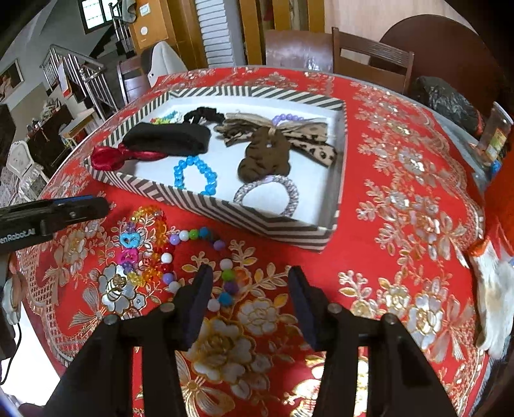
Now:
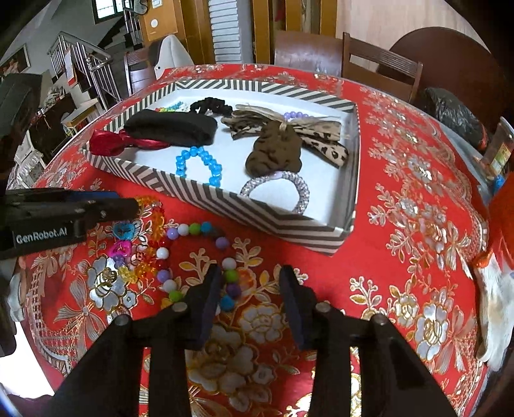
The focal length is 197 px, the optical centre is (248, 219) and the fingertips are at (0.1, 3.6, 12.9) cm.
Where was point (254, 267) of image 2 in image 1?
[249, 266]
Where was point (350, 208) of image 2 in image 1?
[334, 208]
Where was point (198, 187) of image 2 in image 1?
[194, 197]
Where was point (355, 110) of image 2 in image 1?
[343, 108]
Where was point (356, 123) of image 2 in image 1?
[344, 122]
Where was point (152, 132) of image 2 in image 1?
[150, 145]
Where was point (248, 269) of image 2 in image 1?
[244, 268]
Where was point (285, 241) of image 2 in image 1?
[276, 241]
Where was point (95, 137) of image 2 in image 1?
[96, 153]
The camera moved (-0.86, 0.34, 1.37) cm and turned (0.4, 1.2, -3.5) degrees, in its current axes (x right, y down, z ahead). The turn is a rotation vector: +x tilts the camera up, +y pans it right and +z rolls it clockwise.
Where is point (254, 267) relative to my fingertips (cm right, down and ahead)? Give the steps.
Same point in image 1: (249, 266)
Lens distortion: small
Without the rotation = (249, 266) rotated by (-0.4, -1.2, 3.5) degrees = (242, 267)
Parallax in x = 242 - 254 = -12 px
Pixels from centre = 242 - 248 = -6 px
Depth = (focal length × move right - pixels from centre × move ahead) / parallax = (197 × (-0.86) - (-6) × 1.37) / (-12) = (-169.42 - (-8.22)) / (-12) = -161.2 / (-12) = 13.4 cm
Right of the camera = (x - centre x) × depth / focal length = (254 - 248) × 13.4 / 197 = 0.4 cm
Down from the camera = (y - centre y) × depth / focal length = (267 - 219) × 13.4 / 197 = 3.3 cm
Offset = (right, down, depth) - fingertips = (0.4, 3.3, 13.4) - (0.1, 3.6, 12.9) = (0.3, -0.3, 0.5) cm
Between the fingers? maybe
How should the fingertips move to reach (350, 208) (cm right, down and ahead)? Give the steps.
Same point in image 1: (334, 208)
Lens distortion: too large to triangulate
Depth ≈ 11.8 cm
Right of the camera ≈ 6.7 cm
Down from the camera ≈ -0.7 cm
Offset = (right, down, depth) - fingertips = (6.7, -0.7, 11.8) - (0.1, 3.6, 12.9) = (6.6, -4.3, -1.1) cm
Between the fingers? no
